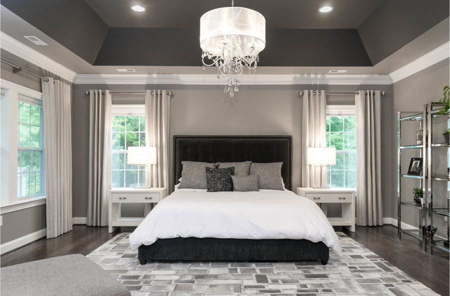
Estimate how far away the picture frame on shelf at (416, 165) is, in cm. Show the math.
Endpoints: (415, 157), (415, 175)
Real span ≈ 24.4 cm
Span in the image = 175 - 157 = 18 px
Focal length ≈ 320 px
Distance = focal length × real span / span in the image = 320 × 24.4 / 18 = 433.8 cm
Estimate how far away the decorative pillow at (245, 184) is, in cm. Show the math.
Endpoints: (232, 183), (258, 182)
Real span ≈ 35.7 cm
Span in the image = √((258 - 232)² + (183 - 182)²) = 26 px
Distance = focal length × real span / span in the image = 320 × 35.7 / 26 = 439.4 cm
